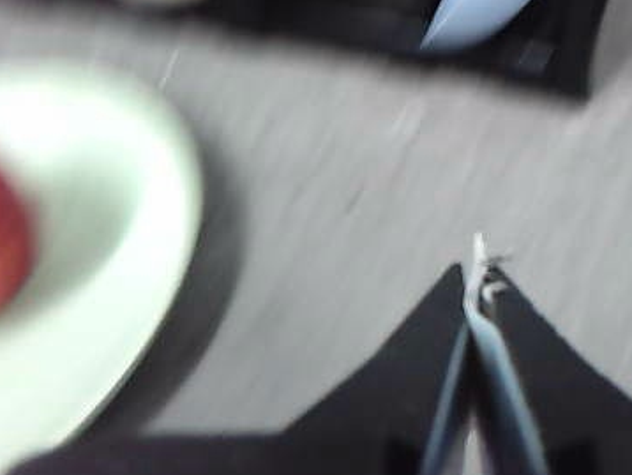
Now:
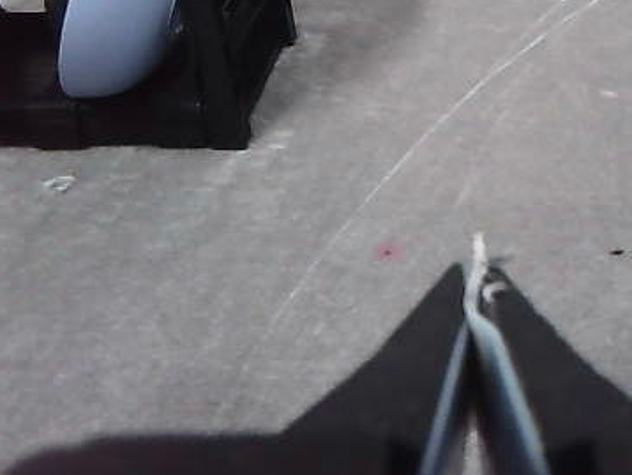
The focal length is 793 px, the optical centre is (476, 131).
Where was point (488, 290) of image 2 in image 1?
on the gripper
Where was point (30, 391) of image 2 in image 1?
hidden
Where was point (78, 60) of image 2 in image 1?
[447, 33]
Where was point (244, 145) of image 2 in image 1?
[584, 107]
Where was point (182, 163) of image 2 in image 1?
[522, 121]
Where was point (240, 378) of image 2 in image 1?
hidden
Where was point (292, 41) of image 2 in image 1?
out of view
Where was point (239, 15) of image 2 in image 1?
out of view
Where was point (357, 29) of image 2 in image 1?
out of view
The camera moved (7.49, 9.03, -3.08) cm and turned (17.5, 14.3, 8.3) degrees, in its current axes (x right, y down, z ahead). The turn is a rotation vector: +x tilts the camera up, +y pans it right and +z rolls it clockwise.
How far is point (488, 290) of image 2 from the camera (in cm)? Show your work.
Same point in image 1: it moves with the camera, so can't triangulate
Depth by eye ≈ 11.6 cm
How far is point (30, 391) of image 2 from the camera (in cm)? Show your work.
Same point in image 1: hidden, so can't triangulate
Depth by eye ≈ 26.0 cm
